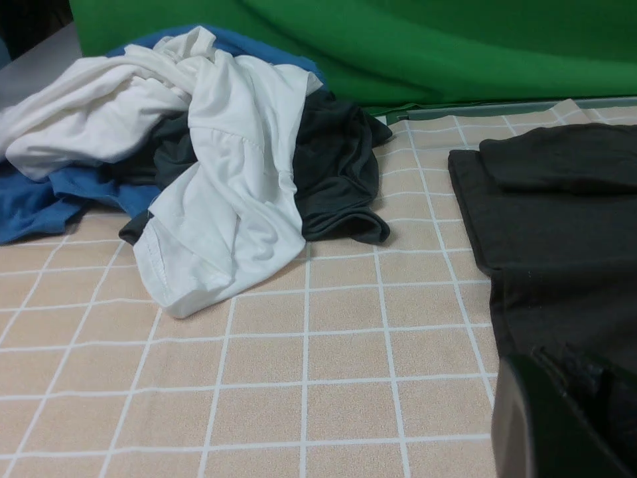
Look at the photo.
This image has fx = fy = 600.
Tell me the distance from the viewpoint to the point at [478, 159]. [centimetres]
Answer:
About 51.0 centimetres from the camera.
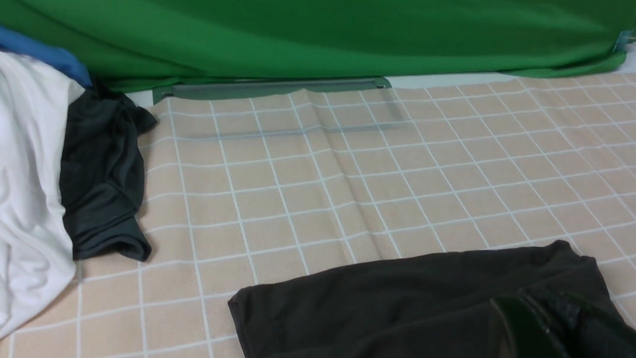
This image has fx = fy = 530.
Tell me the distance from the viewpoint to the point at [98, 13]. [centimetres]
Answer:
About 57.2 centimetres from the camera.
